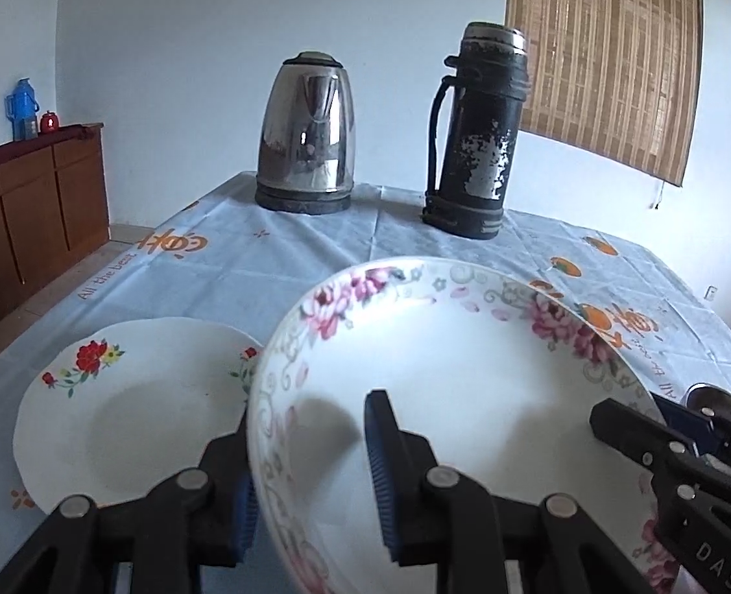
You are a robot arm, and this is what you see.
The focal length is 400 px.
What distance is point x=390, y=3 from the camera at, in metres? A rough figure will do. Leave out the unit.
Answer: 1.42
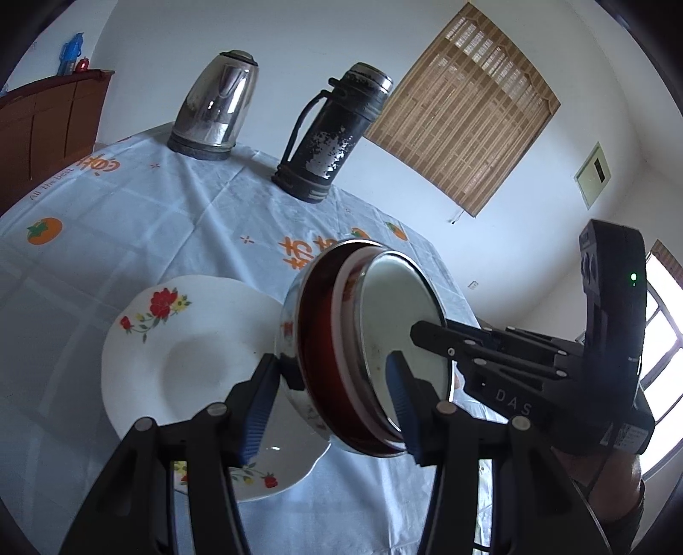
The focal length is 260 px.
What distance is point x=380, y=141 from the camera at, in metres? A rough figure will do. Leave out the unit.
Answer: 1.60
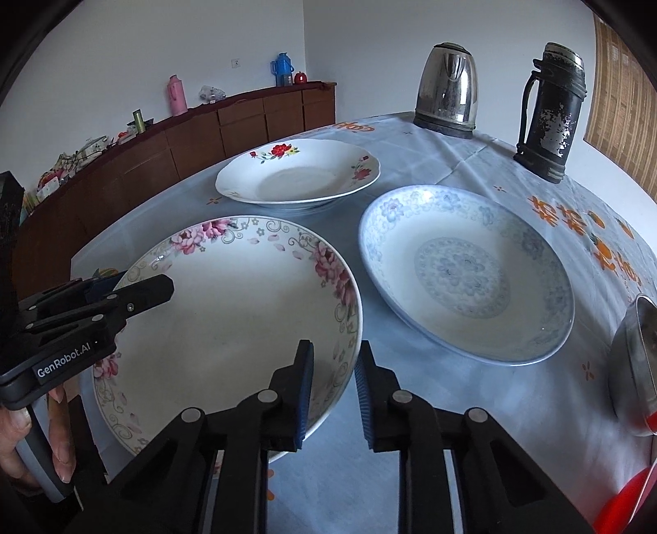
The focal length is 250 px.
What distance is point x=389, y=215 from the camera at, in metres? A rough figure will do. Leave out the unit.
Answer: 0.19
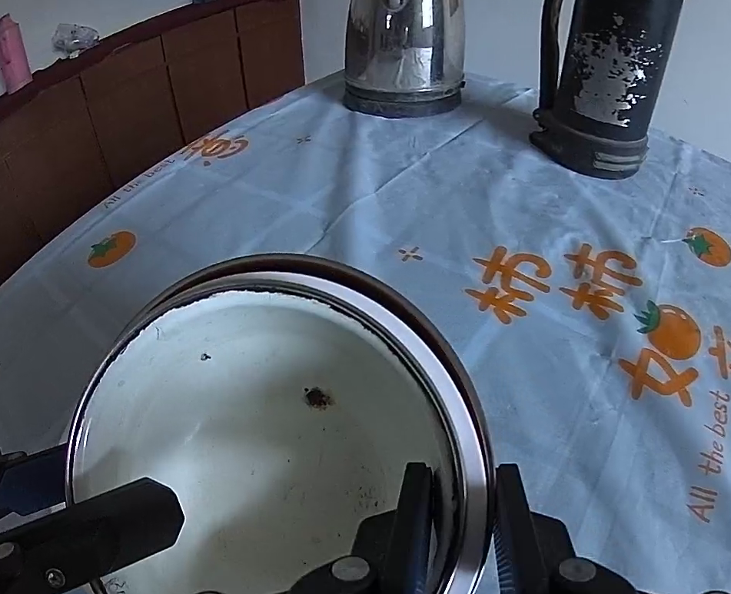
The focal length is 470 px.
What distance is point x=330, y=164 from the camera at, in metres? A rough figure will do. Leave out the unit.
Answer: 0.48
